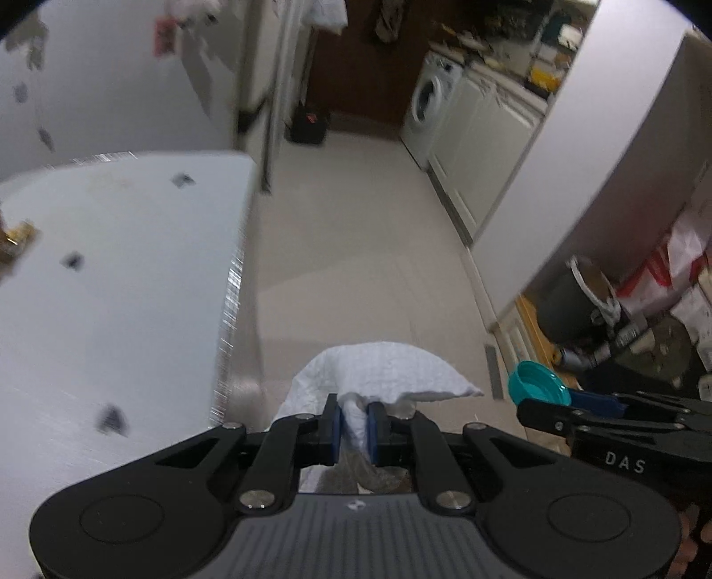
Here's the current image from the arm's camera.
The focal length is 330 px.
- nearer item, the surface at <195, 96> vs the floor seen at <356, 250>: surface at <195, 96>
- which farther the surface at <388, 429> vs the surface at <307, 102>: surface at <307, 102>
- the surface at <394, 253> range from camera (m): 1.56
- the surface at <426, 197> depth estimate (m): 1.95
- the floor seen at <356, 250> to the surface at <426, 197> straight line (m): 0.77
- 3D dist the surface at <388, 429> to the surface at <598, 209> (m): 1.17
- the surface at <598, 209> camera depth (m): 0.84
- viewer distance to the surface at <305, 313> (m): 1.24
